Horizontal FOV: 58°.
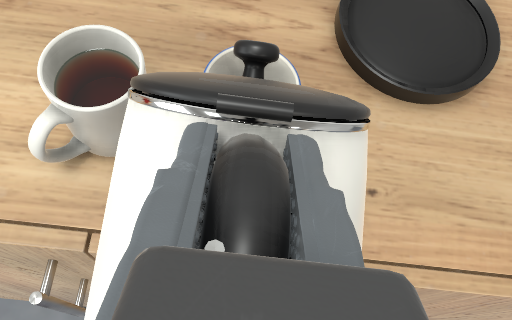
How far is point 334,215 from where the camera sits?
0.391ft

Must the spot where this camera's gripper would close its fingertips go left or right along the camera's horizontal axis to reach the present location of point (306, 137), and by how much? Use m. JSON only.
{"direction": "right", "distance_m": 0.020}

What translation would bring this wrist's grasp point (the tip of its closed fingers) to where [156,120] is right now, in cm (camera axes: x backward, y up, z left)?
(-1.7, 1.2, 3.8)

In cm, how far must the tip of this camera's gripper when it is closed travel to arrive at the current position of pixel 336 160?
4.1

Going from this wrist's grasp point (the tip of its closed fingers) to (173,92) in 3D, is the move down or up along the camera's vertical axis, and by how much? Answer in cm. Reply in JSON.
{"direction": "up", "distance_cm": 2.3}

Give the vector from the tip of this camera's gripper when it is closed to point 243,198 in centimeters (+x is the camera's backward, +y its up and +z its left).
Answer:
(5.3, -1.4, 0.1)

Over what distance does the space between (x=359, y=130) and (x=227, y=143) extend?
2.75 inches

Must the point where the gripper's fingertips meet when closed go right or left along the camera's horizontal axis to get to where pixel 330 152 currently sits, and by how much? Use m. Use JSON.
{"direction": "right", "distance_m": 0.033}

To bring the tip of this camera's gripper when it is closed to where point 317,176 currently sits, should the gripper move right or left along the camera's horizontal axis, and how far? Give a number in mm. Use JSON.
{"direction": "right", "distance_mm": 21}

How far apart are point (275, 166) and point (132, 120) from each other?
3.71 inches

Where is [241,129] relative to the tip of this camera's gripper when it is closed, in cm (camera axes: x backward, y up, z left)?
(-0.5, 0.8, 0.3)

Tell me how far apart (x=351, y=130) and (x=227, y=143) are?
0.205 ft

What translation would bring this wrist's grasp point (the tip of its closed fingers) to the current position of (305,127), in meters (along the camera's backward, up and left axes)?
(-0.009, 0.009, -0.021)

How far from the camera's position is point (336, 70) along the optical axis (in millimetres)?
491

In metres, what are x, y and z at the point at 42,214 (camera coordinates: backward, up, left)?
(-0.401, -0.048, 0.187)

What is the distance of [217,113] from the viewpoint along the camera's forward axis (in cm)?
17.4

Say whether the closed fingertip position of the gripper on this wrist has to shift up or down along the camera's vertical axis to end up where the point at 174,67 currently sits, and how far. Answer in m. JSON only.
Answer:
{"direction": "up", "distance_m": 0.091}

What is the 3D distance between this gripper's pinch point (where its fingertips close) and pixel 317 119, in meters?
0.035

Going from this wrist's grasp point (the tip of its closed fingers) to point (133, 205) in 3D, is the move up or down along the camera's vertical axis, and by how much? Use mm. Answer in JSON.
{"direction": "down", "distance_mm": 23}

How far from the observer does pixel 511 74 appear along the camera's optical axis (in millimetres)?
513
